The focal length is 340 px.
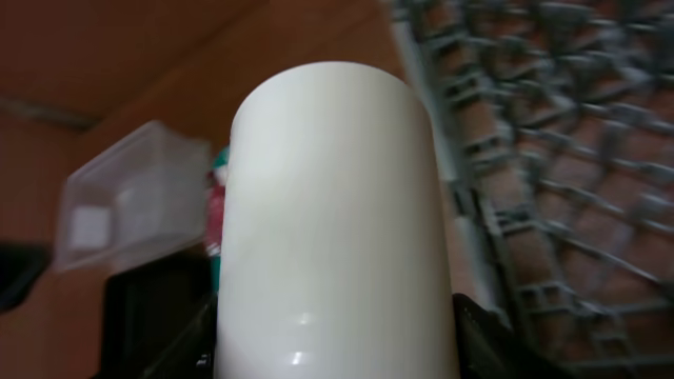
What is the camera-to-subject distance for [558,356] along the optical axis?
273mm

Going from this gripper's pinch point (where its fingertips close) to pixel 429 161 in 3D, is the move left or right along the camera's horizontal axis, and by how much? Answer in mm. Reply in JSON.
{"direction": "right", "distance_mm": 27}

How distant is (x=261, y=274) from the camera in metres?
0.075

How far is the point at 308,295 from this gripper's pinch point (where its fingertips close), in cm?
2.8

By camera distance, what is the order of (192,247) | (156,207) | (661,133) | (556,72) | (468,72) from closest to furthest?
(661,133)
(556,72)
(468,72)
(156,207)
(192,247)

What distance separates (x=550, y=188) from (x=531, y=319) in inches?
4.55

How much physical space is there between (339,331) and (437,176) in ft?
0.174

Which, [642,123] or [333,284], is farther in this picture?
[642,123]

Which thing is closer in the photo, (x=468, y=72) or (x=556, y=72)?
(x=556, y=72)

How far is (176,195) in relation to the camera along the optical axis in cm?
51.0

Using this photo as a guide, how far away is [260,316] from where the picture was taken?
0.072 metres

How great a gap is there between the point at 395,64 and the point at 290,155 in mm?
384

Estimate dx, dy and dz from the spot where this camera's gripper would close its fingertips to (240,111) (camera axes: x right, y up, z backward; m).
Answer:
(-0.027, 0.058, -0.006)

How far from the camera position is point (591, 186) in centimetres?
28.8

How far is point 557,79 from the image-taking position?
1.009ft

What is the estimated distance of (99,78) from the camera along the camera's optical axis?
2.490ft

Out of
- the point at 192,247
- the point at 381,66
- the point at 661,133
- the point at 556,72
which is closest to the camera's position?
the point at 661,133

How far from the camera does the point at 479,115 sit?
0.354 m

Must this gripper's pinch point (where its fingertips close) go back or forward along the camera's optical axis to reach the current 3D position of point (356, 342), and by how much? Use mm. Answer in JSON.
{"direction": "back", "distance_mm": 28}

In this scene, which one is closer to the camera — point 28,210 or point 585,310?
point 585,310

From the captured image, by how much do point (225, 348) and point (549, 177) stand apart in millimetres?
321

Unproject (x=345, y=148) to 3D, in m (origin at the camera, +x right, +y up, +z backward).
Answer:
(0.003, 0.009, -0.081)

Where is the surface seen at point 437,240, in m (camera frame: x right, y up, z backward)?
(0.026, -0.013, -0.087)

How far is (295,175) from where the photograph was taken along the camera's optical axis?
0.079 metres

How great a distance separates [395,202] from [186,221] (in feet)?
1.648

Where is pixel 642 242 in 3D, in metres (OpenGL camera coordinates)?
(0.240, -0.042, -0.263)
